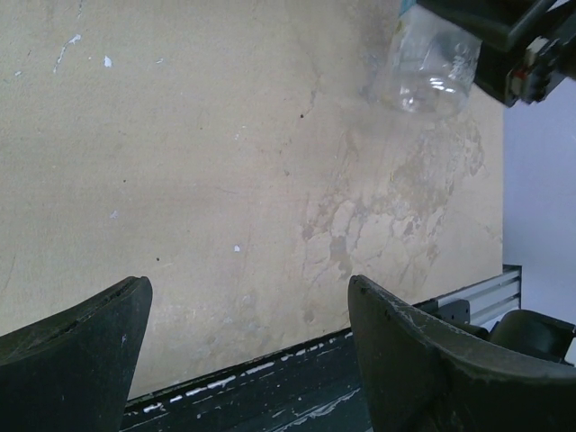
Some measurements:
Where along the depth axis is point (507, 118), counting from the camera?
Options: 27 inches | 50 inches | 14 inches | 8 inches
27 inches
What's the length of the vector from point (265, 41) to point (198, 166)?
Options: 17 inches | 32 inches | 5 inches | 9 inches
5 inches
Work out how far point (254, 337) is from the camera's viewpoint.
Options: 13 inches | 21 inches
13 inches
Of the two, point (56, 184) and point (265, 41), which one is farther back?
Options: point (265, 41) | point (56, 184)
point (265, 41)
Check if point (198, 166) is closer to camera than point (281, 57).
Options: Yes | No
Yes
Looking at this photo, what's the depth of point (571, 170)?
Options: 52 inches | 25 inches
25 inches
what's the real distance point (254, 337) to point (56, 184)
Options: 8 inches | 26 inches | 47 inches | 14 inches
8 inches
